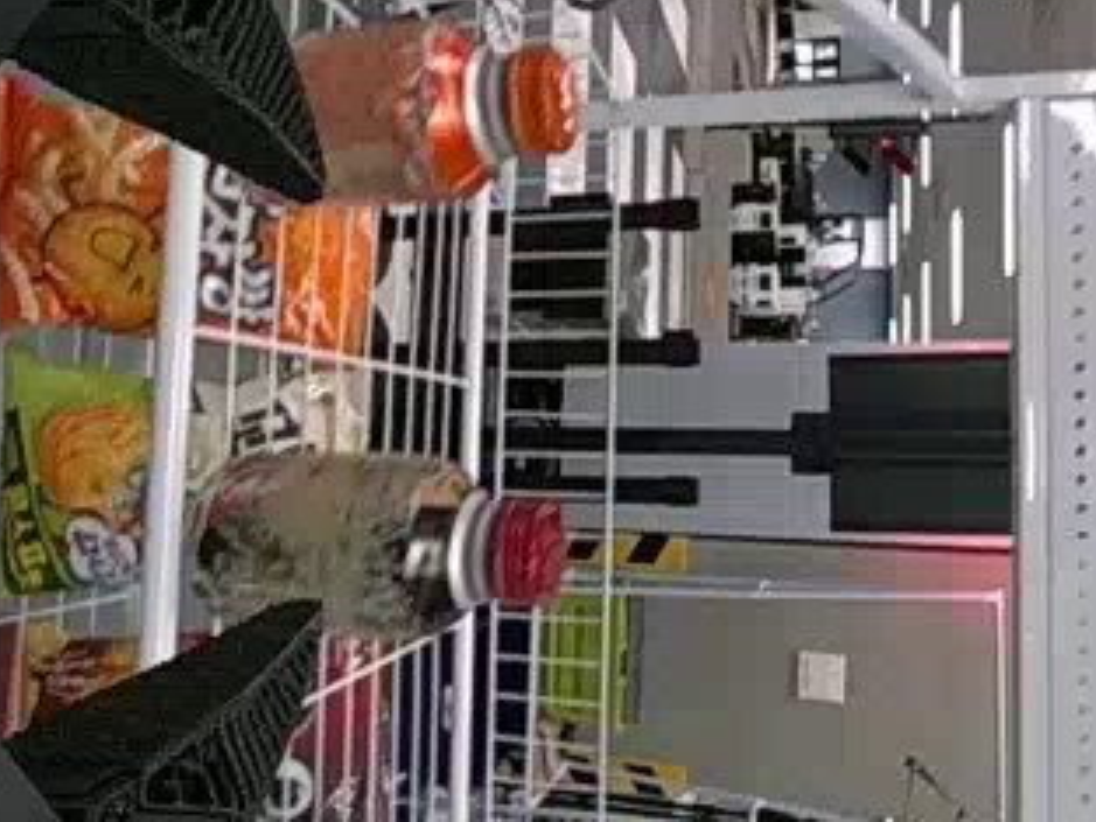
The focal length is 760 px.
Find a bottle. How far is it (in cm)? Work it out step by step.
Location: (369, 533)
Endpoints: (197, 549), (562, 549)
Apparent size = 562 - 197 = 365 px
True size ≈ 12.8 cm
Depth = focal length × true size / apparent size = 760 × 12.8 / 365 = 26.7 cm
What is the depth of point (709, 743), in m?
2.028
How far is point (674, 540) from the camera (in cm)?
210.0
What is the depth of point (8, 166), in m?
0.444
